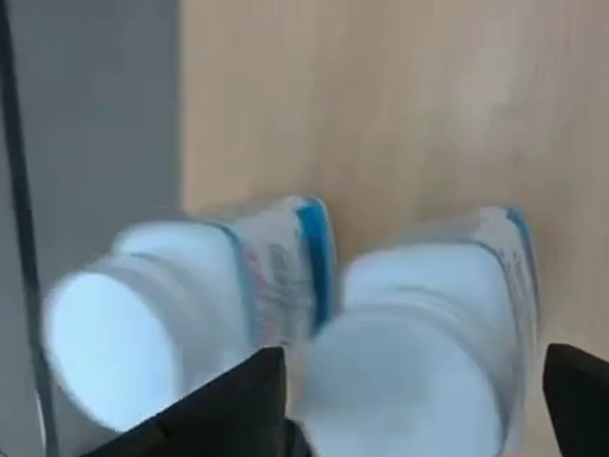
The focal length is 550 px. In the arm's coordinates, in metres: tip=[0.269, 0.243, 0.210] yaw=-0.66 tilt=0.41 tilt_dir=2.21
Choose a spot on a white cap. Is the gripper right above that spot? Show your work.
White cap: at (376, 405)
Going straight down, the gripper lands at: (414, 372)
Gap right in the image ≈ -0.002 m
Gap up in the image ≈ 0.000 m
Image right, in the arm's axes = (cos(yaw), sin(yaw)) = (cos(-0.66), sin(-0.66)) = (0.790, -0.613)
Image up, in the arm's axes = (-sin(yaw), cos(yaw)) = (0.613, 0.790)
Move = gap right · image right + gap up · image up = -0.002 · (0.790, -0.613) + 0.000 · (0.613, 0.790) = (-0.002, 0.001) m
Goal = tip + move = (0.269, 0.243) + (-0.002, 0.001) = (0.267, 0.244) m
Length of the move = √((-0.002)² + 0.001²) = 0.002 m
Lined up (within 0.02 m)? 0.002 < 0.02, so yes
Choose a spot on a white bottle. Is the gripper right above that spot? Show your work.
White bottle: at (207, 290)
Going straight down, the gripper lands at: (414, 372)
Gap right in the image ≈ -0.051 m
Gap up in the image ≈ 0.011 m
Image right, in the arm's axes = (cos(yaw), sin(yaw)) = (cos(-0.66), sin(-0.66)) = (0.790, -0.613)
Image up, in the arm's axes = (-sin(yaw), cos(yaw)) = (0.613, 0.790)
Move = gap right · image right + gap up · image up = -0.051 · (0.790, -0.613) + 0.011 · (0.613, 0.790) = (-0.034, 0.040) m
Goal = tip + move = (0.269, 0.243) + (-0.034, 0.040) = (0.235, 0.283) m
Length of the move = √((-0.034)² + 0.040²) = 0.052 m
Lined up (within 0.02 m)? 0.052 ≥ 0.02, so no
